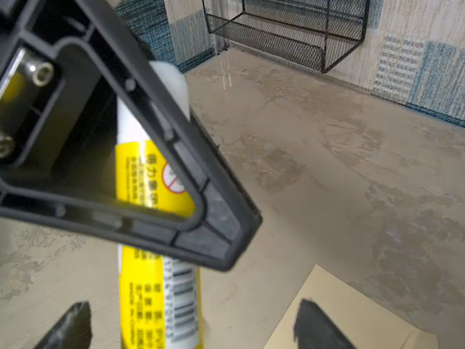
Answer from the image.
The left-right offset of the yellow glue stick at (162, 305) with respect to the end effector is 0.8 cm left.
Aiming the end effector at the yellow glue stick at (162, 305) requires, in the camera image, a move up.
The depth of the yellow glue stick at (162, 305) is 8.1 cm.
